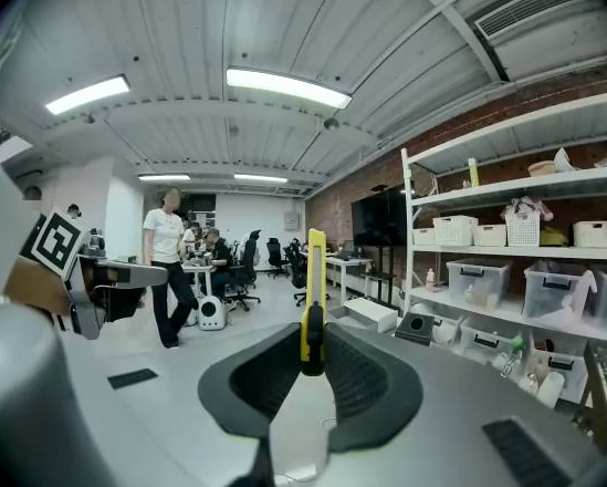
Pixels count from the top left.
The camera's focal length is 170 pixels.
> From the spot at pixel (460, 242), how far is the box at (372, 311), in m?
0.9 m
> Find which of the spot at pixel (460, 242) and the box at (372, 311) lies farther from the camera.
the spot at pixel (460, 242)
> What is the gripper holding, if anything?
A yellow utility knife
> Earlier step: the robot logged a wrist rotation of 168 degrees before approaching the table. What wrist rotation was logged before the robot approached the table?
168 degrees
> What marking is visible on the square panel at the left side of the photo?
It bears a black-and-white, blocky fiducial-style pattern.
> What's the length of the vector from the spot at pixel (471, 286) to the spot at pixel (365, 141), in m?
2.6 m
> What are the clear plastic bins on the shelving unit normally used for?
Storing and organizing items
